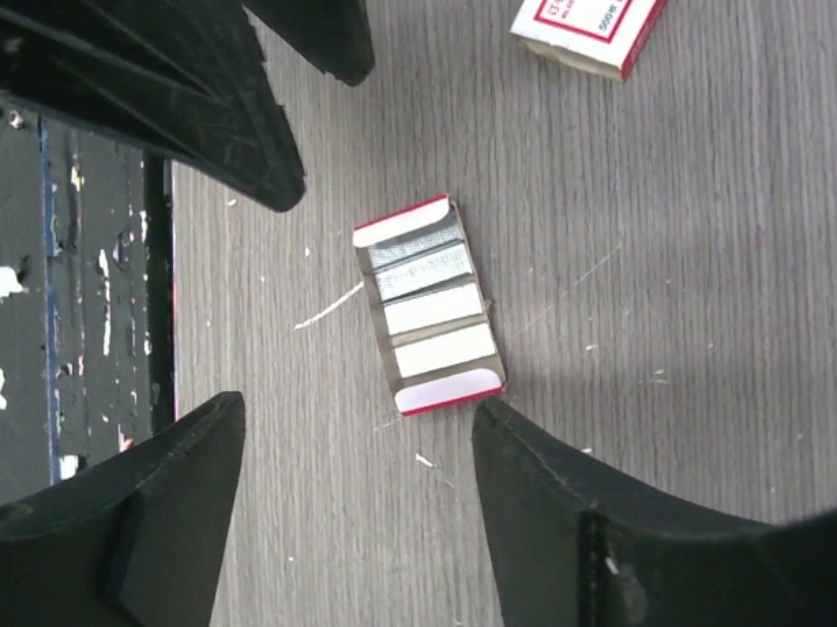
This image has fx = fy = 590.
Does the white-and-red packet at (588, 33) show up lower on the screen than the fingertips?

No.

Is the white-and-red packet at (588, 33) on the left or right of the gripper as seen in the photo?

The answer is right.

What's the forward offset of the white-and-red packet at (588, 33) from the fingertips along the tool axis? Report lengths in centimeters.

That'd be 11.0 cm.

